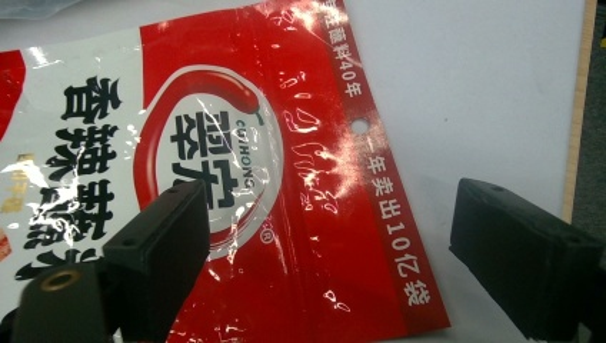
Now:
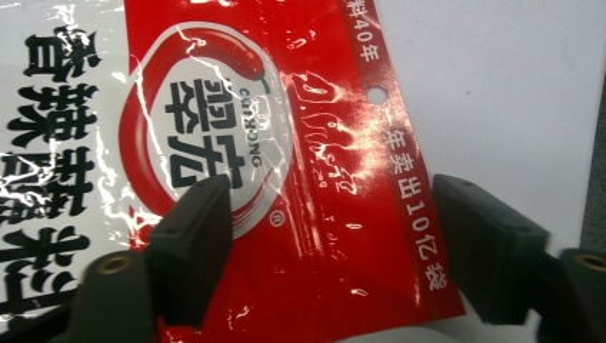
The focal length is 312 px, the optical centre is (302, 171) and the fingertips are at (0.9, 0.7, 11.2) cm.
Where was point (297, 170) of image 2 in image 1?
[286, 193]
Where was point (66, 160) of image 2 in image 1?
[90, 191]
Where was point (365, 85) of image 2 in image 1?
[349, 117]
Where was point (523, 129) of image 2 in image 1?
[500, 150]
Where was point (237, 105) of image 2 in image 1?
[234, 134]
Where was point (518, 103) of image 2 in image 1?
[493, 127]
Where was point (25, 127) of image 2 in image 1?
[59, 164]
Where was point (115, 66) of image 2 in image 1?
[132, 107]
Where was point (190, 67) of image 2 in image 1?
[193, 102]
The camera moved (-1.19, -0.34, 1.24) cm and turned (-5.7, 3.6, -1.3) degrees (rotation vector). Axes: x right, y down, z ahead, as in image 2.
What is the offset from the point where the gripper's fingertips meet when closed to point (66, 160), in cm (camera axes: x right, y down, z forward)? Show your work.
Match in image 1: (90, 191)
Lens distortion: small
With the camera's turn undone = (90, 191) rotated by (5.7, -3.6, 1.3) degrees = (60, 155)
Parallax in x = 60 - 66 = -6 px, too small to triangulate
Estimated depth ≈ 11.7 cm
Right of the camera ≈ -9.0 cm
Down from the camera ≈ -0.4 cm
From the fingertips = (right, down, depth) - fingertips = (-9.0, -0.4, 11.7) - (0.9, 0.7, 11.2) = (-9.9, -1.1, 0.5) cm
Between the fingers? no
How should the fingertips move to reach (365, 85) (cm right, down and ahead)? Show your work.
Match in image 1: (349, 117)
Lens distortion: small
With the camera's turn undone = (349, 117) rotated by (5.7, -3.6, 1.3) degrees = (332, 86)
Parallax in x = 332 - 365 = -33 px
Pixels from centre = 332 - 302 = 30 px
Depth = (focal length · move right - pixels from centre · move ahead) / parallax = (312 · (-1.19) - 30 · 1.24) / (-33) = (-371.28 - 37.2) / (-33) = -408.48 / (-33) = 12.4 cm
Right of the camera = (x - centre x) · depth / focal length = (365 - 302) · 12.4 / 312 = 2.5 cm
Down from the camera = (y - centre y) · depth / focal length = (85 - 171) · 12.4 / 312 = -3.4 cm
From the fingertips = (right, down, depth) - fingertips = (2.5, -3.4, 12.4) - (0.9, 0.7, 11.2) = (1.6, -4.1, 1.2) cm
Between the fingers? no
